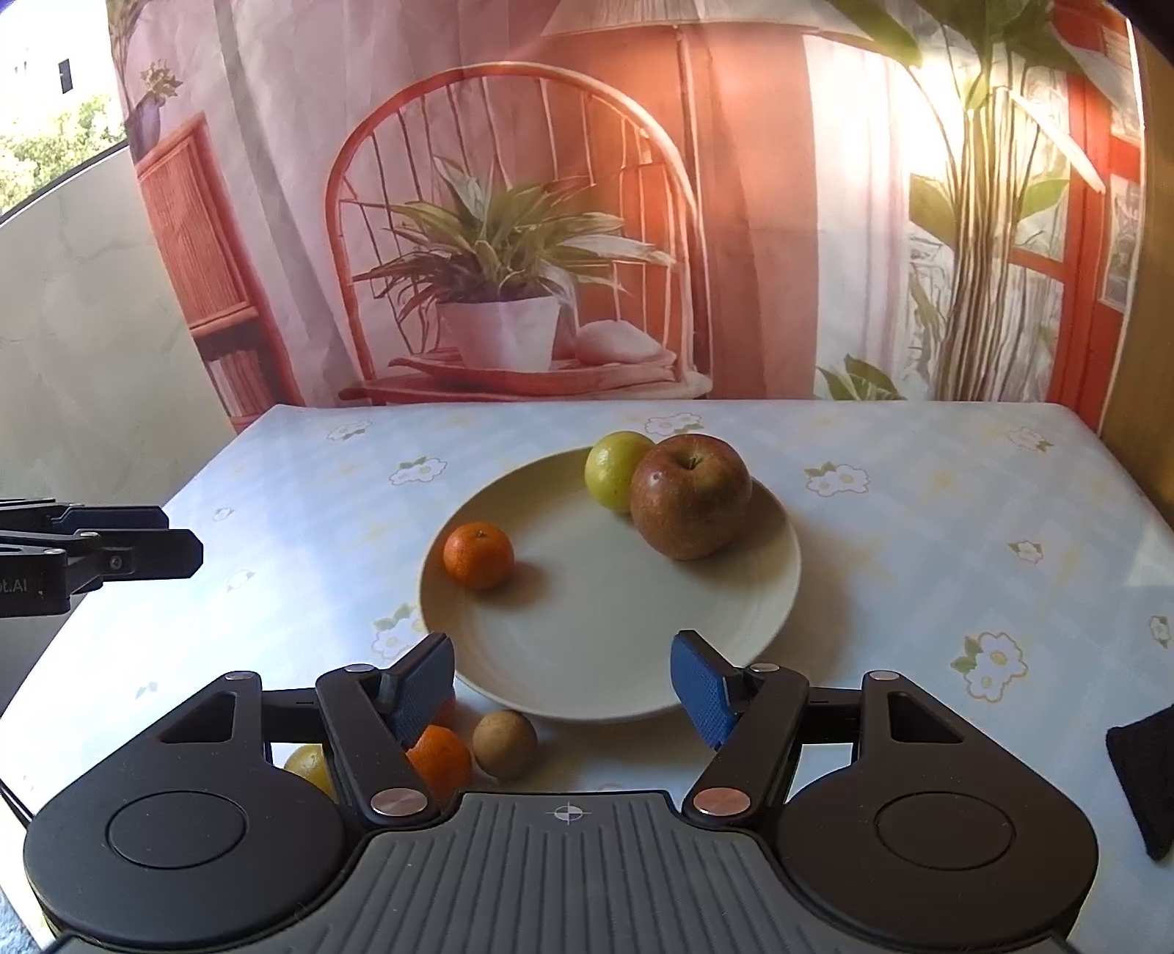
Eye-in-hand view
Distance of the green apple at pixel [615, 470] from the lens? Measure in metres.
about 0.309 metres
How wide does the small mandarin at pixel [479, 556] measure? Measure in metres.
about 0.038 metres
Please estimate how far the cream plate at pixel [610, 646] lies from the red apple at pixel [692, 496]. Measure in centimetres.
about 8.2 centimetres
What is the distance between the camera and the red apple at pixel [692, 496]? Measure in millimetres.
about 259 millimetres
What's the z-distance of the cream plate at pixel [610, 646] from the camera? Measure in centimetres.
about 25.8 centimetres
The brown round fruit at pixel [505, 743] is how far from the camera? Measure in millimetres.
about 204 millimetres
